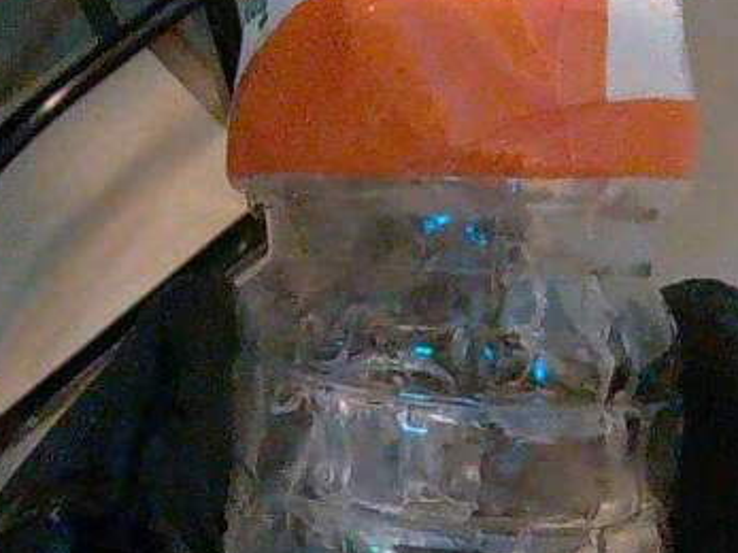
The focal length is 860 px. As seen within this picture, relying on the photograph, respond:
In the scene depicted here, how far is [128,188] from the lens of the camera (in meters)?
0.693

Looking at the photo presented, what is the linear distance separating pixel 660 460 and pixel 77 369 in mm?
637

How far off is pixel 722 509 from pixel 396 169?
4.2 cm

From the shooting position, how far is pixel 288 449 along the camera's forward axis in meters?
0.083

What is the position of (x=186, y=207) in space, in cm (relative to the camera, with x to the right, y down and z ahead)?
(-14.6, -5.5, 68.7)

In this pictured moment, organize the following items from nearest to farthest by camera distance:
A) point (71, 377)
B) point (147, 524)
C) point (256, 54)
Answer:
1. point (147, 524)
2. point (256, 54)
3. point (71, 377)

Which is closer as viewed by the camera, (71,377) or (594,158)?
(594,158)

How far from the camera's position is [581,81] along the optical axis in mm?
77

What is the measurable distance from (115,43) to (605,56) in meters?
0.401

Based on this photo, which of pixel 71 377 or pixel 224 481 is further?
pixel 71 377

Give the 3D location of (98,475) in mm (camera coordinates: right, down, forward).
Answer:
(-21, 15, 67)

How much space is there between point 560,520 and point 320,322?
0.096 ft

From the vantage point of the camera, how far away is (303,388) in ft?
0.272

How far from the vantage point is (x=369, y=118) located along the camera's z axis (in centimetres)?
7.8

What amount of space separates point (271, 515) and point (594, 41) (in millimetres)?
54

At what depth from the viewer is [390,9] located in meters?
0.078

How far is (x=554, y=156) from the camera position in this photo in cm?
7.6

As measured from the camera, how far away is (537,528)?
8.0 centimetres

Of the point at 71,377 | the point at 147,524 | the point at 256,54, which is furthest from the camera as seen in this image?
the point at 71,377

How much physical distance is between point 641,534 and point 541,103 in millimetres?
42

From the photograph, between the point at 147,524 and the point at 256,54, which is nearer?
the point at 147,524

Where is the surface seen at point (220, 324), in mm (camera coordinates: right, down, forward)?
(-15, 5, 88)

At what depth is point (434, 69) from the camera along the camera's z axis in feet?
0.250
